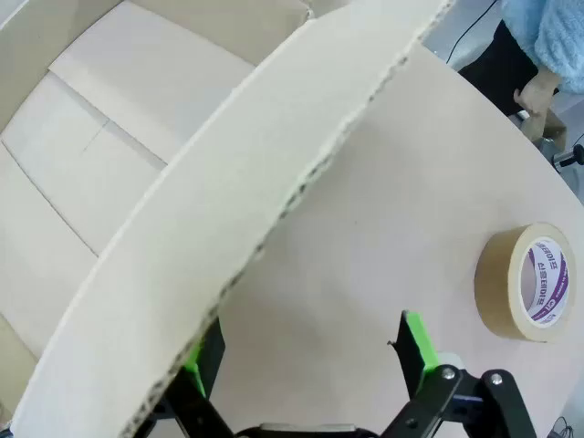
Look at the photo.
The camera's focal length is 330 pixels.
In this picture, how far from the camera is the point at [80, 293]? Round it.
6 in
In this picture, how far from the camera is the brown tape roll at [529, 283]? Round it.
11 in
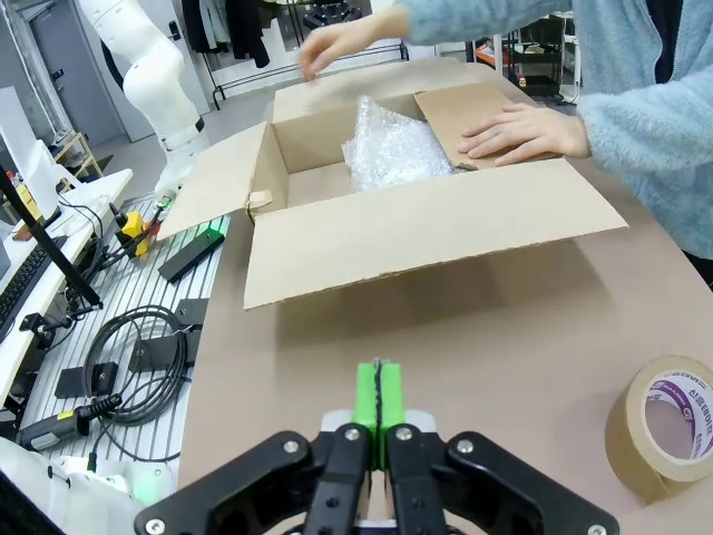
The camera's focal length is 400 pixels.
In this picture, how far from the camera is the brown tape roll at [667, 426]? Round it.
10 in
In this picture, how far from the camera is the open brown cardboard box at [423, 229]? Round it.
13 in
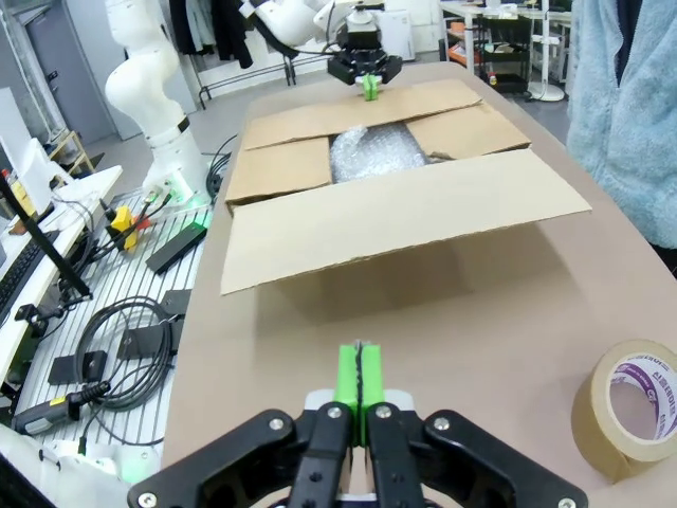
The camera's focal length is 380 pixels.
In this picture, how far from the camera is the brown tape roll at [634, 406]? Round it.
10 in
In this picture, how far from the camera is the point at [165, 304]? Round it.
26 in
